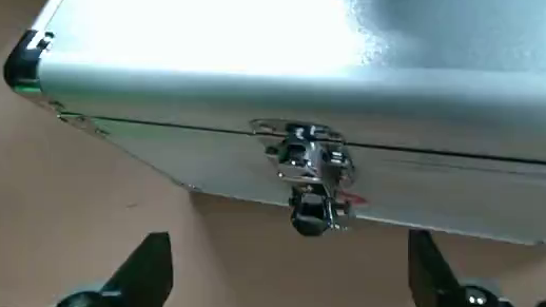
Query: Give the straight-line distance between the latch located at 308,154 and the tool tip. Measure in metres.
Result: 0.038 metres.
